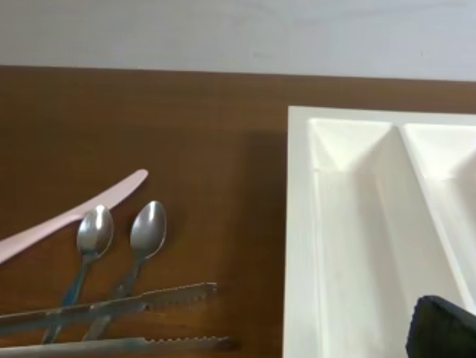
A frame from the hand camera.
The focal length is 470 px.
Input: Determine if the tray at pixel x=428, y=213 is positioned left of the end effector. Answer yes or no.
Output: No
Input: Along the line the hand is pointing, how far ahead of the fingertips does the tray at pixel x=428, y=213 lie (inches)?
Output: 7 inches
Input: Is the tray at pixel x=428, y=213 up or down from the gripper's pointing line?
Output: Down
